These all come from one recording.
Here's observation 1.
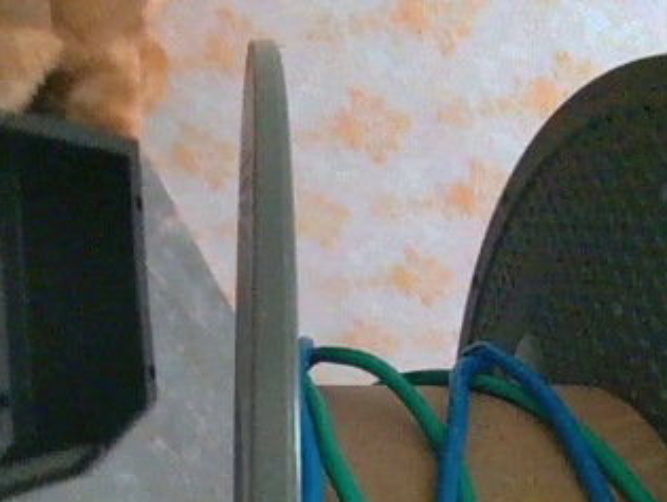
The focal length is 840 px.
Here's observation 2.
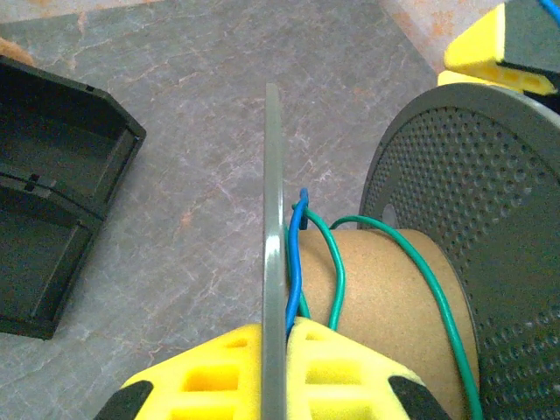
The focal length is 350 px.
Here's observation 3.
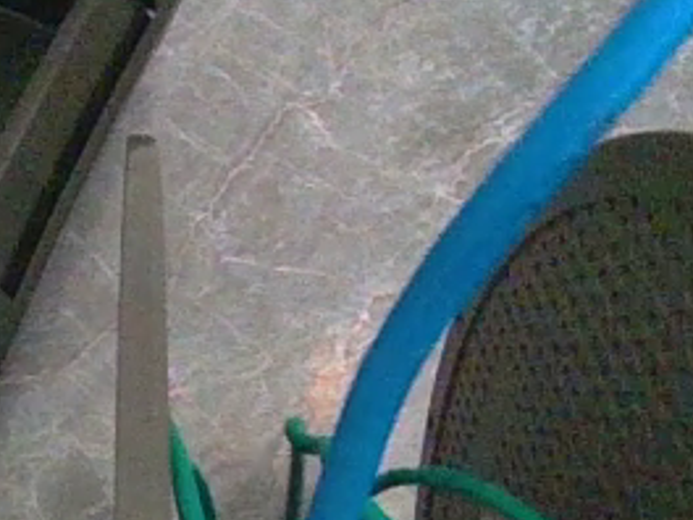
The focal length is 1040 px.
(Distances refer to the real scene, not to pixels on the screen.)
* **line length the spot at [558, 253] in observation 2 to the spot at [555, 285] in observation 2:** 9 mm
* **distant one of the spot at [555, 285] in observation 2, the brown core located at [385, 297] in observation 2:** the brown core located at [385, 297] in observation 2
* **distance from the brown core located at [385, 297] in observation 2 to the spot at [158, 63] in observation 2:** 483 mm
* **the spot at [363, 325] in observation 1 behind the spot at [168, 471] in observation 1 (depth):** 115 mm
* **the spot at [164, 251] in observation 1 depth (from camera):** 602 mm
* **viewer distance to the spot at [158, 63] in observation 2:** 489 mm
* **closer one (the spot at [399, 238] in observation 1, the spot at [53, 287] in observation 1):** the spot at [53, 287] in observation 1
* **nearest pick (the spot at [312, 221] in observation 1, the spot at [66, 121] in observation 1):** the spot at [66, 121] in observation 1
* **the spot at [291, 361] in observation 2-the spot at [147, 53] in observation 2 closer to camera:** the spot at [291, 361] in observation 2
